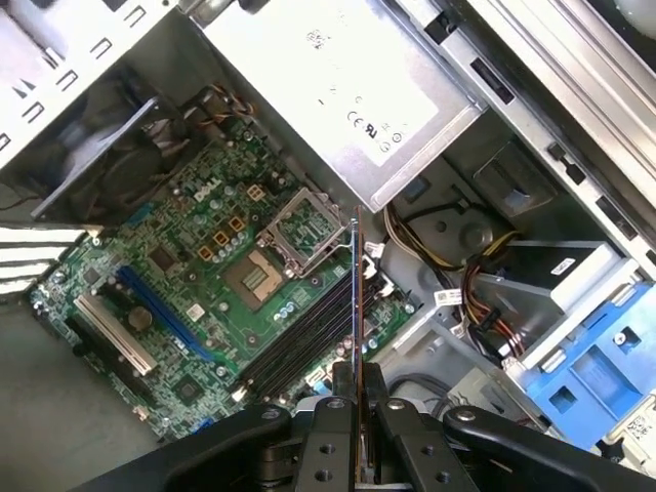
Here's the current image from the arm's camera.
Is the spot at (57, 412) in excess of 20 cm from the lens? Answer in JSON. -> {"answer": true}
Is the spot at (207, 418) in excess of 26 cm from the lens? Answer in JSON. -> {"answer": true}
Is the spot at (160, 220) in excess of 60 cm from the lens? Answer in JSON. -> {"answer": false}
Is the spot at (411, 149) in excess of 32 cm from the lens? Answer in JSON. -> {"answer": false}
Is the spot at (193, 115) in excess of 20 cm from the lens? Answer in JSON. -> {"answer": true}
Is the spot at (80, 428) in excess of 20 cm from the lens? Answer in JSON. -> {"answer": true}
